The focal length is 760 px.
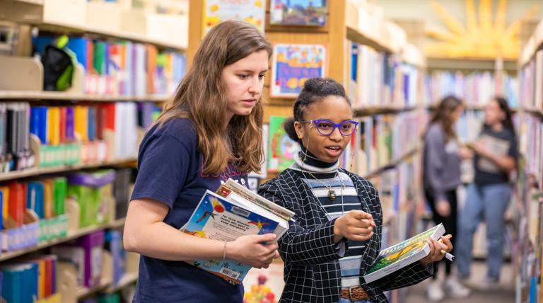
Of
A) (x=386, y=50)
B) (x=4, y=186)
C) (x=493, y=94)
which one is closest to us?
(x=4, y=186)

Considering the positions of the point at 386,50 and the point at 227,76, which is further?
the point at 386,50

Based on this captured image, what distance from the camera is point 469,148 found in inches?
331

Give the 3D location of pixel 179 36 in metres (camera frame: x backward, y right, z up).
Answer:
(-5.83, -0.70, 0.88)

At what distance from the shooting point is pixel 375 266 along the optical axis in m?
2.07

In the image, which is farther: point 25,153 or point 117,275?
point 117,275

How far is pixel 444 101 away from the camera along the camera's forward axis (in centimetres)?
634

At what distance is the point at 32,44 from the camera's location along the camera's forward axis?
4.40 metres

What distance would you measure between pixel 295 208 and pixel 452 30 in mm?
7819

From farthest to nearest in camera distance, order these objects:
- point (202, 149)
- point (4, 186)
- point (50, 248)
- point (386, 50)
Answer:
1. point (386, 50)
2. point (50, 248)
3. point (4, 186)
4. point (202, 149)

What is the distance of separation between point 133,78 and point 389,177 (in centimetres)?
187

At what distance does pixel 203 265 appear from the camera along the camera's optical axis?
1.79m

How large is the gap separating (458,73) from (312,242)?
23.0ft

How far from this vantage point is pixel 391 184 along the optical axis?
525cm

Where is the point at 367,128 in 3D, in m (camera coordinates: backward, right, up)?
(-4.25, 0.53, 0.13)

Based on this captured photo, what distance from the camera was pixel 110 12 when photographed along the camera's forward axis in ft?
16.3

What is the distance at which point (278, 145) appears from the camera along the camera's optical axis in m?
3.10

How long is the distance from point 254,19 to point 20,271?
6.12 feet

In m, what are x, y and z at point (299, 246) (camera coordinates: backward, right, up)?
(-1.90, 0.07, -0.24)

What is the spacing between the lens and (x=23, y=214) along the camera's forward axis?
3.97 m

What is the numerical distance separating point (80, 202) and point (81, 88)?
26.9 inches

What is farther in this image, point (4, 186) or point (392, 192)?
point (392, 192)

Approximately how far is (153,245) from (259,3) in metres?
1.60
